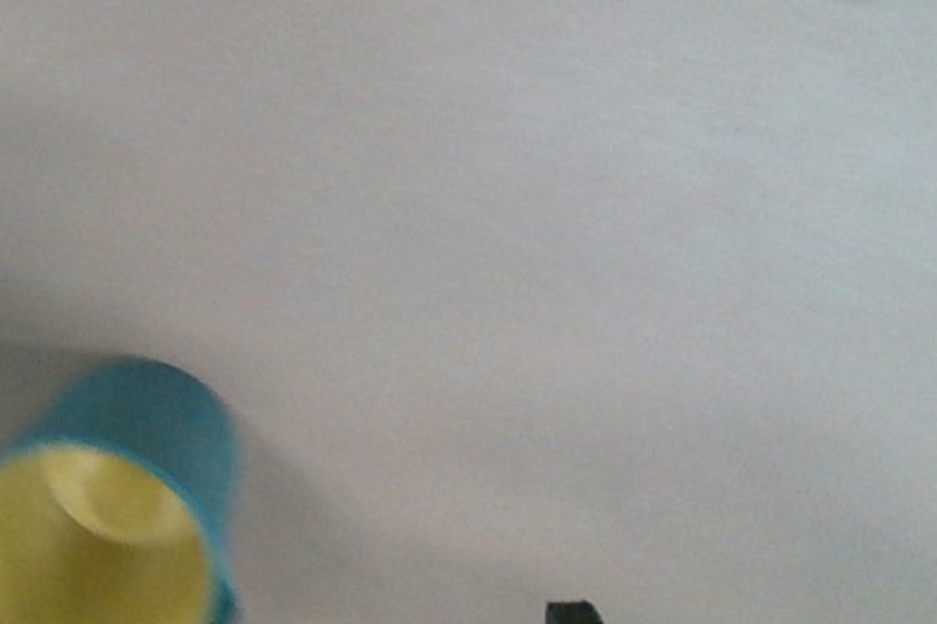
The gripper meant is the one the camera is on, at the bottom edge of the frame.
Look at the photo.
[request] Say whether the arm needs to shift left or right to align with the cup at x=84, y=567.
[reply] left
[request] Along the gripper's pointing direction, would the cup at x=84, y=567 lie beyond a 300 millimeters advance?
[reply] no
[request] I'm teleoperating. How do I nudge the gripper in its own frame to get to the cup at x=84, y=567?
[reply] 78 millimeters left, 60 millimeters down, 157 millimeters forward
